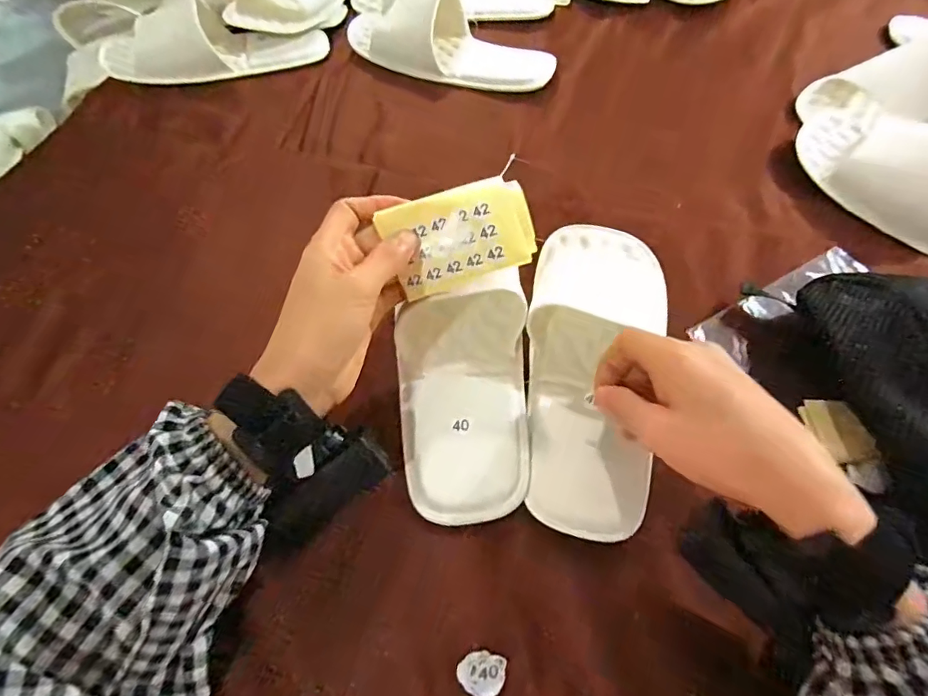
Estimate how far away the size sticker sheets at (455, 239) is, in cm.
31.5
